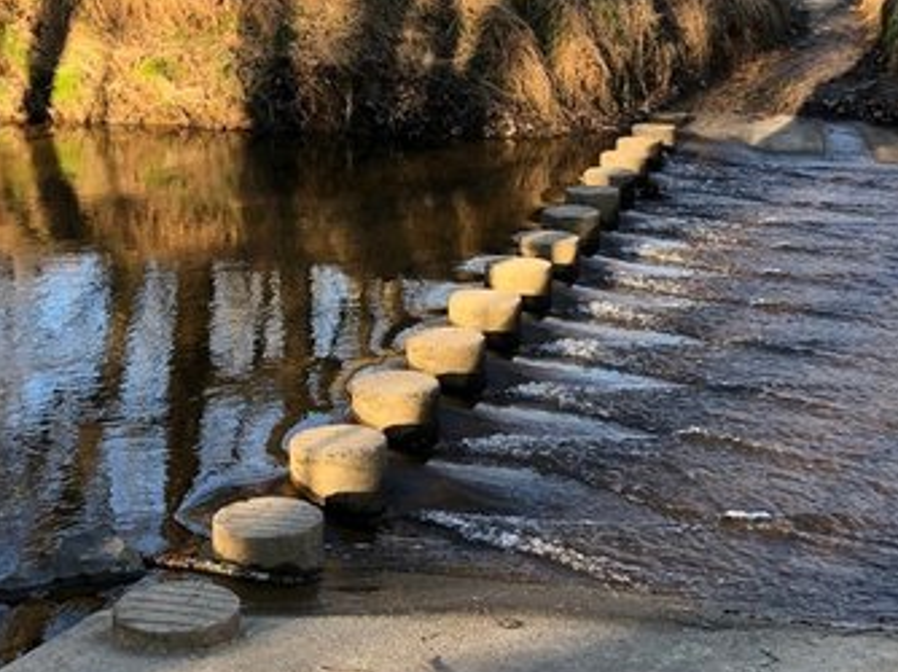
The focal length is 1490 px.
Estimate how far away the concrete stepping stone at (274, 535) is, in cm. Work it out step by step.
Endpoints: (209, 533), (325, 533)
Physical size ≈ 39.0 cm
Size in pixels = 325 - 209 = 116 px
Depth = focal length · physical size / size in pixels = 1490 · 39.0 / 116 = 500.9 cm
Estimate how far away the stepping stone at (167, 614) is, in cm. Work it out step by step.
Endpoints: (108, 616), (243, 613)
Physical size ≈ 39.0 cm
Size in pixels = √((243 - 108)² + (616 - 613)²) = 135 px
Depth = focal length · physical size / size in pixels = 1490 · 39.0 / 135 = 430.4 cm
